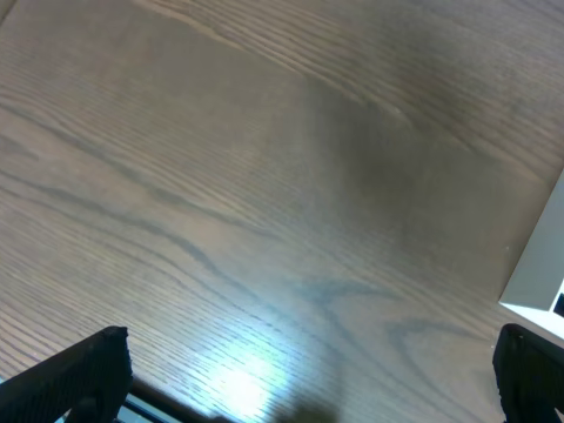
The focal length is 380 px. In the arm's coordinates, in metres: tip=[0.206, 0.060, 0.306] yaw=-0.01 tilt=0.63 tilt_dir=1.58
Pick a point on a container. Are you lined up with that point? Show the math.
Container: pixel (554, 254)
Where the gripper would land if lowered vertically: (306, 295)
Gap right in the image ~ 0.229 m
Gap up in the image ~ 0.041 m
Image right, in the arm's axes = (cos(yaw), sin(yaw)) = (cos(-0.01), sin(-0.01)) = (1.000, -0.010)
Image up, in the arm's axes = (-sin(yaw), cos(yaw)) = (0.010, 1.000)
Move = gap right * image right + gap up * image up = 0.229 * (1.000, -0.010) + 0.041 * (0.010, 1.000) = (0.229, 0.039) m
Target = tip + move = (0.206, 0.060) + (0.229, 0.039) = (0.435, 0.099) m
Distance to move = sqrt(0.229**2 + 0.039**2) = 0.232 m
Lined up (within 0.02 m)? 0.232 >= 0.02, so no
